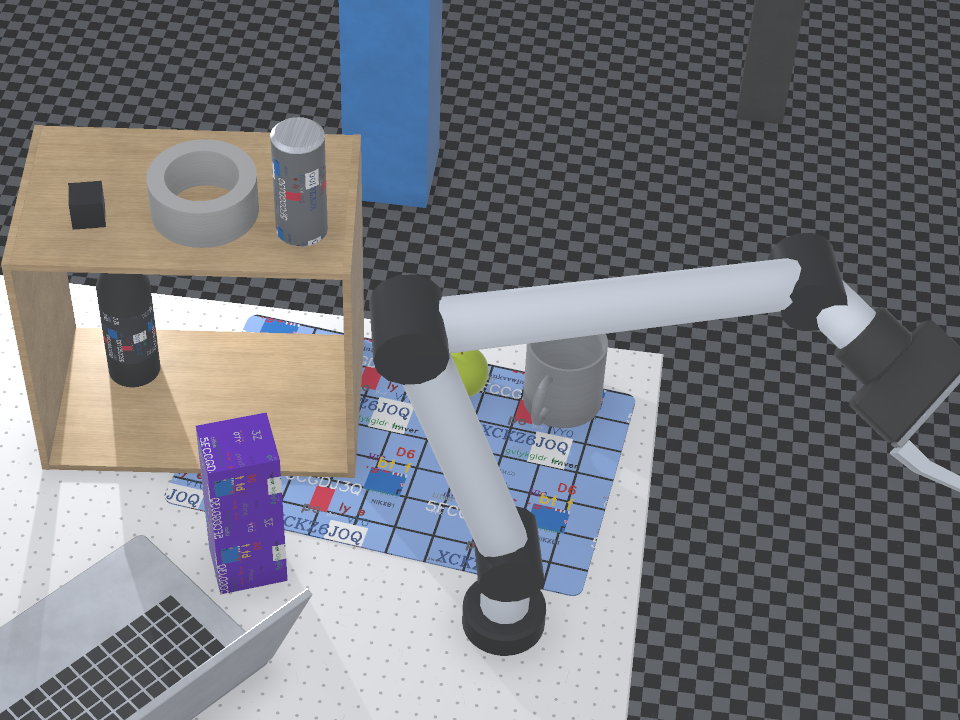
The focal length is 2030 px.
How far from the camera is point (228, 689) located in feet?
6.797

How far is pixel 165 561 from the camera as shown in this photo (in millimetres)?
2179

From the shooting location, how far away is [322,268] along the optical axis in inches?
80.53

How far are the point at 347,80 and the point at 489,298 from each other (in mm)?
1756

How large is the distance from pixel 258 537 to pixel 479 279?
60.53 inches

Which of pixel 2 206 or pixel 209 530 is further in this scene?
pixel 2 206

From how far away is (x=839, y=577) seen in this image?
3.177 meters

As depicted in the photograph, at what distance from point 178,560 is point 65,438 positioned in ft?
0.705

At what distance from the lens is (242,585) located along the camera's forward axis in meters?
2.165

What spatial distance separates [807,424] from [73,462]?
1503 millimetres

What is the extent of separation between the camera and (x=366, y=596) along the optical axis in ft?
7.123

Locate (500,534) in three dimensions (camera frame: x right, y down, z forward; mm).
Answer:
(20, 172, 1998)

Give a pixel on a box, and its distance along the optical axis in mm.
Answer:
(243, 502), 2064 mm

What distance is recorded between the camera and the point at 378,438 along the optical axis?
7.607ft

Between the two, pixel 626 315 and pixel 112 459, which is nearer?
pixel 626 315

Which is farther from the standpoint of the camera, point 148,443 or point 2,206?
point 2,206

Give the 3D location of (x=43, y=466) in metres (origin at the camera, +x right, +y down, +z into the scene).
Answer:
(-0.488, 0.119, 2.268)

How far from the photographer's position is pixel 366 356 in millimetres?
2404
